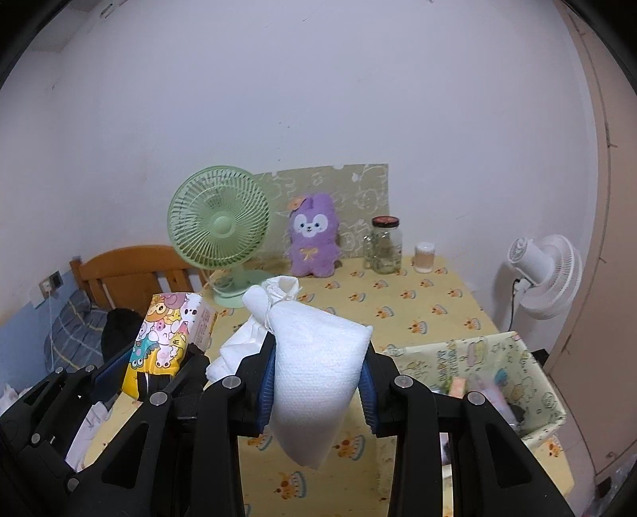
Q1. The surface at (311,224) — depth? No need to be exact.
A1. The depth is 62 cm.

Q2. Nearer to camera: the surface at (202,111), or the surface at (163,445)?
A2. the surface at (163,445)

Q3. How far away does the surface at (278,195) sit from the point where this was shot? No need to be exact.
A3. It's 67 cm away.

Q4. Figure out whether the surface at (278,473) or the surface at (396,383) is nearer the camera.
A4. Going with the surface at (396,383).

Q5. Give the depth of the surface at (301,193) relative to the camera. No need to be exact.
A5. Roughly 67 cm.

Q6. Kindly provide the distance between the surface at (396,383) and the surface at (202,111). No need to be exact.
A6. My estimate is 80 cm.

